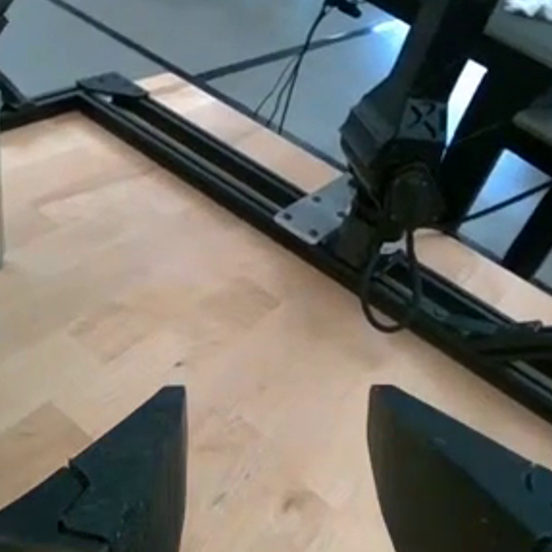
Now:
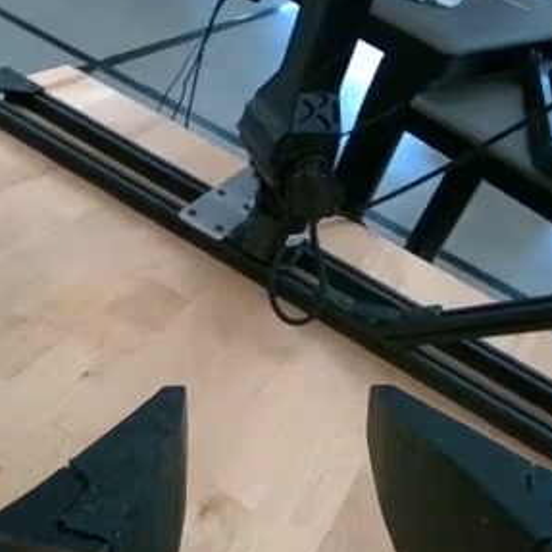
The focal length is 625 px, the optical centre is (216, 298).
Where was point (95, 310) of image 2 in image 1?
[189, 304]
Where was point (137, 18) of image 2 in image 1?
[232, 34]
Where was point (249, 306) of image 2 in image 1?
[340, 311]
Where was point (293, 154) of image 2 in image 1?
[395, 160]
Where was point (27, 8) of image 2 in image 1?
[128, 24]
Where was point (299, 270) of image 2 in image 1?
[391, 278]
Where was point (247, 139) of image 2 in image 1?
[349, 143]
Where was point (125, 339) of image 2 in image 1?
[217, 333]
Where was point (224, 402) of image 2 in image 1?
[311, 402]
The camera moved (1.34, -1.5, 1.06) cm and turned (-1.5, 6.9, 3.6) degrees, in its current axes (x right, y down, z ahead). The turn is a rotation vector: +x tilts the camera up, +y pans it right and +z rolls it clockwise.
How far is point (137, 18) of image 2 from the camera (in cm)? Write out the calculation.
In image 1: (232, 34)
Lens distortion: small
With the camera's turn undone = (232, 34) rotated by (1.5, -6.9, -3.6) degrees = (139, 15)
Disparity in y = 15 - 18 = -3 px, too small to triangulate
Depth: about 338.7 cm
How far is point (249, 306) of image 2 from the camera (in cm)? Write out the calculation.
In image 1: (340, 311)
Lens distortion: small
With the camera's turn undone = (340, 311) rotated by (1.5, -6.9, -3.6) degrees = (263, 289)
Disparity in y = 289 - 306 = -17 px
Pixels from centre = 289 - 298 = -9 px
Depth = (focal length * move down - pixels from centre * move ahead) / disparity = (625 * (-1.5) - (-9) * 1.06) / (-17) = (-937.5 - (-9.54)) / (-17) = -927.96 / (-17) = 54.6 cm
